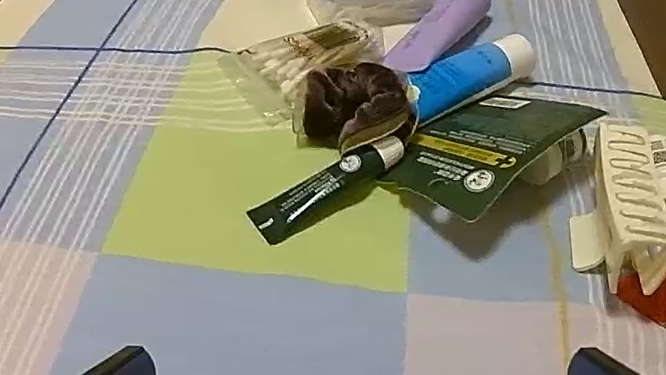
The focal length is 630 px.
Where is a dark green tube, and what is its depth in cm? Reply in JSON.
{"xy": [327, 189], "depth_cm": 30.0}
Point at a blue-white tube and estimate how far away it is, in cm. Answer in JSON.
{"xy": [463, 74], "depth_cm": 35.8}
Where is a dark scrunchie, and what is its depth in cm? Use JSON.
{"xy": [353, 105], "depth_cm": 32.1}
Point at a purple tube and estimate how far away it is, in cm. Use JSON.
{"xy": [441, 25], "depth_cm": 39.0}
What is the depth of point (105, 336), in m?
0.252
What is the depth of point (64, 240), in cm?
28.8
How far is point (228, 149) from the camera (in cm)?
33.6
